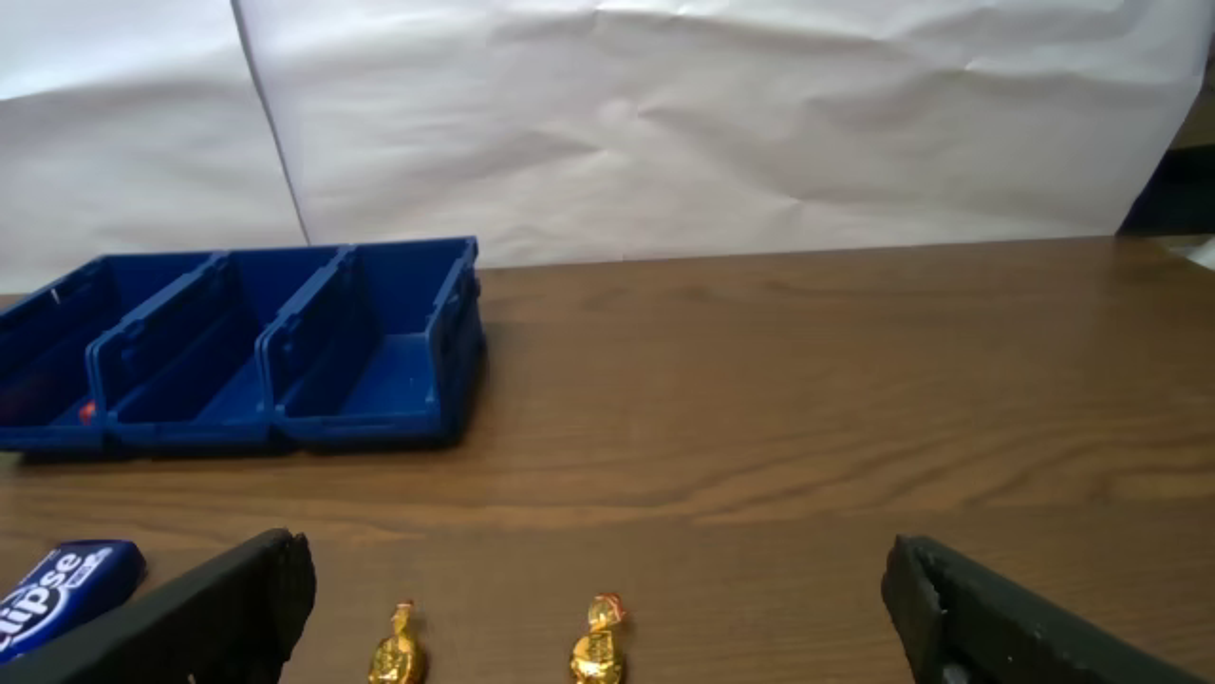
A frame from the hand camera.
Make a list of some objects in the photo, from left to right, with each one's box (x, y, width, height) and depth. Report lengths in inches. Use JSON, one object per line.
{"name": "blue plastic bin", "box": [0, 253, 209, 197], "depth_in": 16.6}
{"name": "white paper sheet", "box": [0, 0, 304, 293], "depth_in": 21.5}
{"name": "blue plastic bin", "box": [89, 247, 249, 201], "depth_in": 16.3}
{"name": "white paper sheet", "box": [241, 0, 970, 264], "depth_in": 21.8}
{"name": "blue plastic bin", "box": [262, 238, 222, 207], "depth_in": 19.6}

